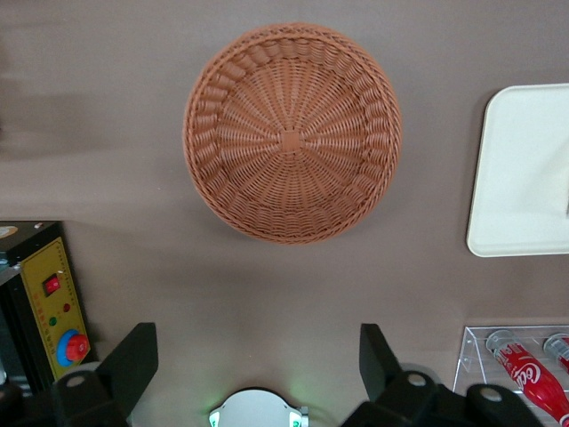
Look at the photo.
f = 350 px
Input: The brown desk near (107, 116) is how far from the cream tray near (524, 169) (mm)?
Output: About 636 mm.
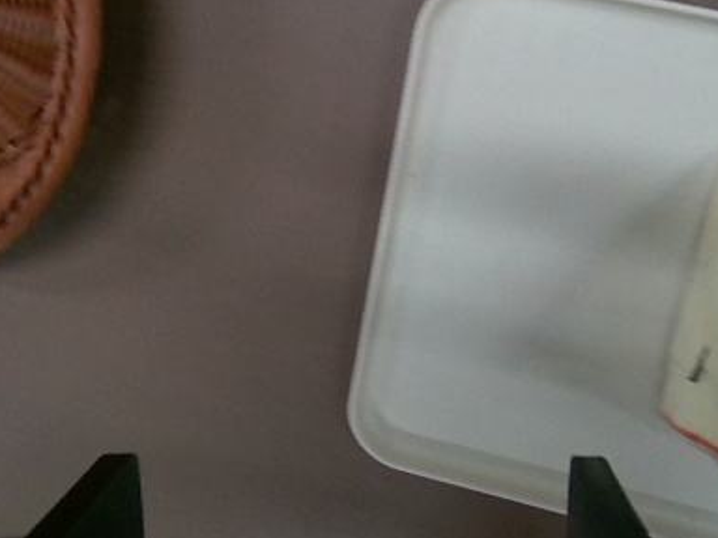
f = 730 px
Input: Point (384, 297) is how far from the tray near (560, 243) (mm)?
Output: About 96 mm.
